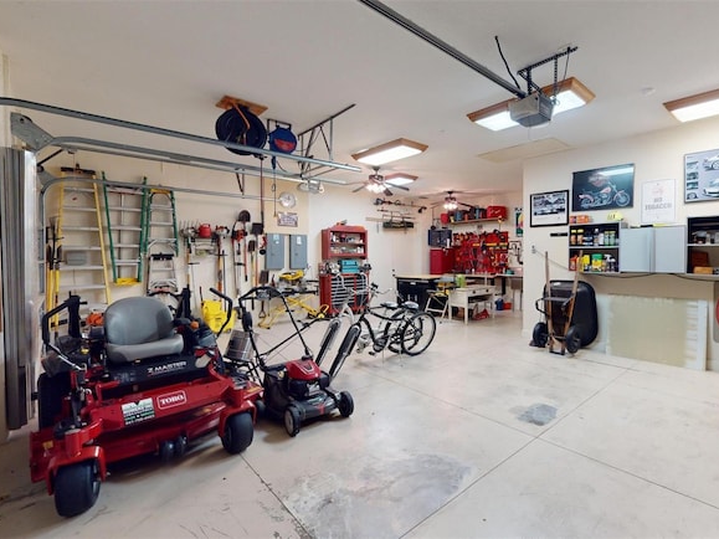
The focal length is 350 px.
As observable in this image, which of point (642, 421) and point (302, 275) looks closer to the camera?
point (642, 421)

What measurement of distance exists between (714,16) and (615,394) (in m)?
3.14

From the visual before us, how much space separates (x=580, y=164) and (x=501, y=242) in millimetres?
3971

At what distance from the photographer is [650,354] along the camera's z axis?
4430mm

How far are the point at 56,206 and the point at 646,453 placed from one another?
724cm

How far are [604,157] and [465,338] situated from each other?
3333mm

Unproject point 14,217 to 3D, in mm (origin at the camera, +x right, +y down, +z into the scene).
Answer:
(-2622, -394, 2740)

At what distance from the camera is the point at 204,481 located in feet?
7.24

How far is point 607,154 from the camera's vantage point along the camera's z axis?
4789 mm

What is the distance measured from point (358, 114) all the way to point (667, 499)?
4087 millimetres

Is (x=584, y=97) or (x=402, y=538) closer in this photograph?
(x=402, y=538)

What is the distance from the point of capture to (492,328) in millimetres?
6529

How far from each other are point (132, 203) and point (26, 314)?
3431 mm

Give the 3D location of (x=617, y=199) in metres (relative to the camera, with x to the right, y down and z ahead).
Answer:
(3.53, -0.96, 4.68)

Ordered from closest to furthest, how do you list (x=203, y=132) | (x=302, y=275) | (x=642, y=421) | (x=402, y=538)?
(x=402, y=538) → (x=642, y=421) → (x=203, y=132) → (x=302, y=275)

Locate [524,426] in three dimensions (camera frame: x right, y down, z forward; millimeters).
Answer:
(1345, 1273, 2801)

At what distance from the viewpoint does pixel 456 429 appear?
278 cm

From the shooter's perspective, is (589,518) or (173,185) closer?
(589,518)

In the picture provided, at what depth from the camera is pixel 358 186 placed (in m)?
8.38

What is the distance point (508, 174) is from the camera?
6.91 metres

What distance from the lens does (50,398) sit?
93.1 inches

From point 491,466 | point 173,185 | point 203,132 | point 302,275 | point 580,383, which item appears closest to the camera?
point 491,466

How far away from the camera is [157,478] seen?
7.36 feet
